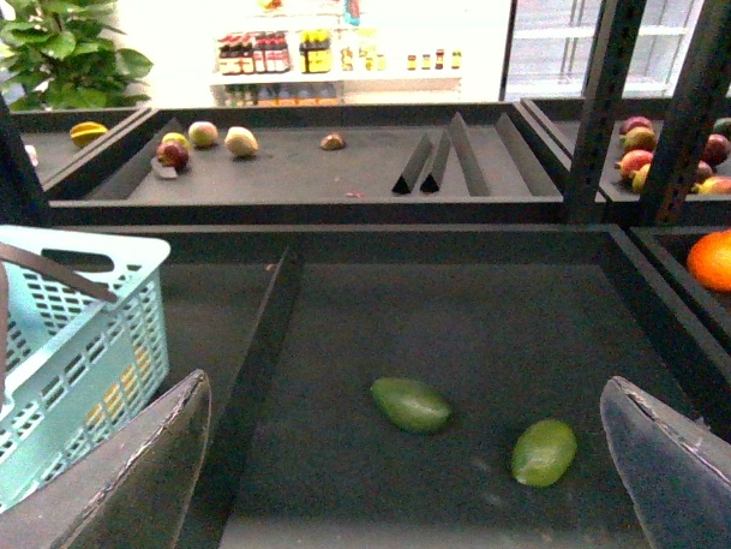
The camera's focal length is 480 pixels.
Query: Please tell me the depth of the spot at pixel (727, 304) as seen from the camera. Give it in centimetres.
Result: 74.8
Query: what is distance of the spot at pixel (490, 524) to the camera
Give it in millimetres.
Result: 477
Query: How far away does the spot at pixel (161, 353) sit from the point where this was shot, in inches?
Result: 24.1
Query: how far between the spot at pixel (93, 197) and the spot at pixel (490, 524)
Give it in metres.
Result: 1.086
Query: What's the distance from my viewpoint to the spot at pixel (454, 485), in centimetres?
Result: 51.2
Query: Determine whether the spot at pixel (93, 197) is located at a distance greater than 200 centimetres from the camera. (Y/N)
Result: N
